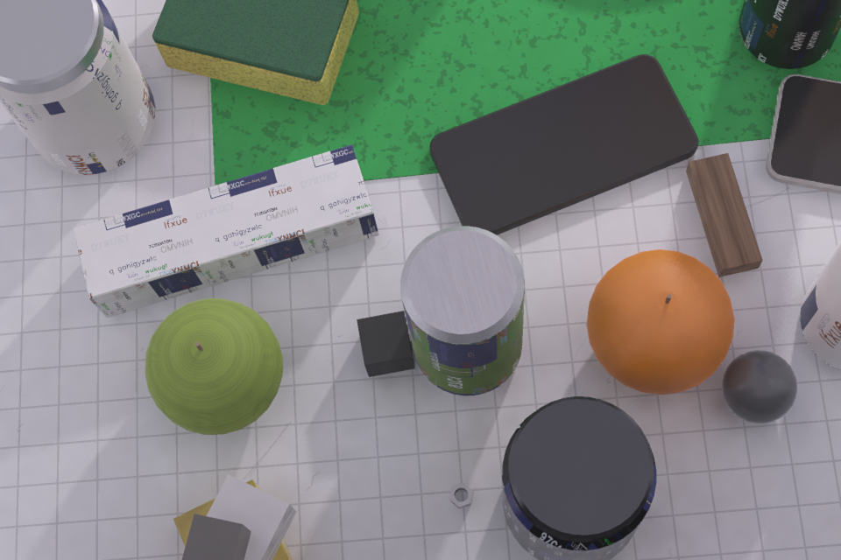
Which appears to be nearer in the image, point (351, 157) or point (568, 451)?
point (568, 451)

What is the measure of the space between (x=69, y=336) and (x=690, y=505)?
15.45 inches

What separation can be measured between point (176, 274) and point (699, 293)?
1.010 feet

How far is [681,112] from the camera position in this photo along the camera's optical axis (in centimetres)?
87.2

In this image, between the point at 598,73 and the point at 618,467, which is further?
the point at 598,73

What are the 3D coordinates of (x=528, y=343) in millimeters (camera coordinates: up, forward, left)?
(-39, 840, -66)

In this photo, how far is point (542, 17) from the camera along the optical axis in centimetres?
90.9

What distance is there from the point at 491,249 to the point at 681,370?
0.433 feet

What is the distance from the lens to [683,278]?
76.8 cm

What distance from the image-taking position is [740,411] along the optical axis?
79.1 cm

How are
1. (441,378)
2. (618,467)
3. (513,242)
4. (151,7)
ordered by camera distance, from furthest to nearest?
1. (151,7)
2. (513,242)
3. (441,378)
4. (618,467)

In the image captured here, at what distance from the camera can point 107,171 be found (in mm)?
886

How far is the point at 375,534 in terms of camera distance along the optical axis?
808 millimetres

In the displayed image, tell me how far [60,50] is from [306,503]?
0.30 m

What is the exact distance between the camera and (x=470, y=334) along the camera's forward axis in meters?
0.72

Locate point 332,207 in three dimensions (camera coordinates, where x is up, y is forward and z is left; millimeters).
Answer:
(44, 831, 53)

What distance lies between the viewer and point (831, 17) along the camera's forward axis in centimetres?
82.2
